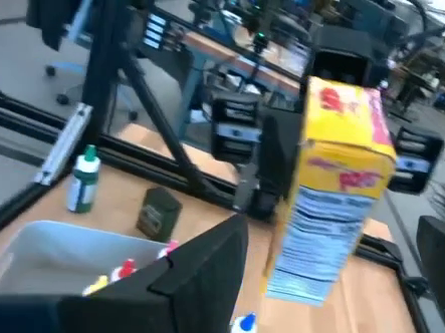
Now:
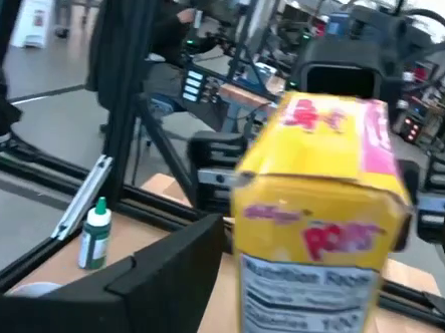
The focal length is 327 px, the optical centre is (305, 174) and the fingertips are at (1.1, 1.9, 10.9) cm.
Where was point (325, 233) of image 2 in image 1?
[351, 176]
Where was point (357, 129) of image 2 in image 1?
[367, 114]
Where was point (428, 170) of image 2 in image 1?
[398, 137]
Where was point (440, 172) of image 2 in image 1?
[406, 139]
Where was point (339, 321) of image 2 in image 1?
[348, 228]
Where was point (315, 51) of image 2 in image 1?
[323, 37]
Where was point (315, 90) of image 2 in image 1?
[320, 69]
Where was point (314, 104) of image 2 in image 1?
[339, 94]
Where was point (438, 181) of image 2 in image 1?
[404, 145]
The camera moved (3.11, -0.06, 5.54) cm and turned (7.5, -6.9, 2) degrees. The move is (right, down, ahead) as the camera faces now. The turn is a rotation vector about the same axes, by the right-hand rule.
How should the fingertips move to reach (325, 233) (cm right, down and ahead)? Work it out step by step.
In image 1: (351, 176)
Lens distortion: small
Corrected for the turn = (351, 176) rotated by (-7.5, 6.9, -2) degrees = (394, 217)
Parallax in x = 394 - 325 = 69 px
Pixels from centre = 394 - 305 = 89 px
Depth = (focal length * move right - pixels from centre * move ahead) / parallax = (327 * 3.11 - 89 * 5.54) / 69 = (1016.97 - 493.06) / 69 = 523.91 / 69 = 7.6 cm
Right of the camera = (x - centre x) * depth / focal length = (325 - 305) * 7.6 / 327 = 0.5 cm
Down from the camera = (y - centre y) * depth / focal length = (233 - 174) * 7.6 / 327 = 1.4 cm
Offset = (right, down, depth) - fingertips = (0.5, 1.4, 7.6) - (1.1, 1.9, 10.9) = (-0.6, -0.5, -3.3) cm
Is that point where the fingertips would close? maybe
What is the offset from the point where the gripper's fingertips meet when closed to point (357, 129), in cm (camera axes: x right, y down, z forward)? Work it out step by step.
In image 1: (367, 114)
Lens distortion: small
Corrected for the turn = (367, 114) rotated by (-7.5, 6.9, -2) degrees = (406, 154)
Parallax in x = 406 - 357 = 49 px
Pixels from centre = 406 - 305 = 101 px
Depth = (focal length * move right - pixels from centre * move ahead) / parallax = (327 * 3.11 - 101 * 5.54) / 49 = (1016.97 - 559.54) / 49 = 457.43 / 49 = 9.3 cm
Right of the camera = (x - centre x) * depth / focal length = (357 - 305) * 9.3 / 327 = 1.5 cm
Down from the camera = (y - centre y) * depth / focal length = (129 - 174) * 9.3 / 327 = -1.3 cm
Offset = (right, down, depth) - fingertips = (1.5, -1.3, 9.3) - (1.1, 1.9, 10.9) = (0.4, -3.2, -1.6) cm
Is that point where the fingertips would close? no
